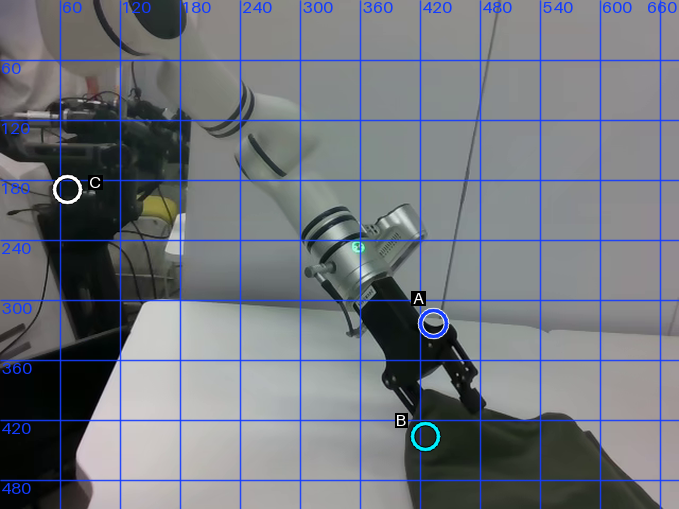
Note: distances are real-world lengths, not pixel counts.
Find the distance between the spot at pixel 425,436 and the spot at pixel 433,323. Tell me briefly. I'd say 0.360 metres.
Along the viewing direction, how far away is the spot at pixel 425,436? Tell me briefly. Its depth is about 0.619 metres.
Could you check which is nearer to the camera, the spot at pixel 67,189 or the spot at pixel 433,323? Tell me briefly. The spot at pixel 433,323 is closer.
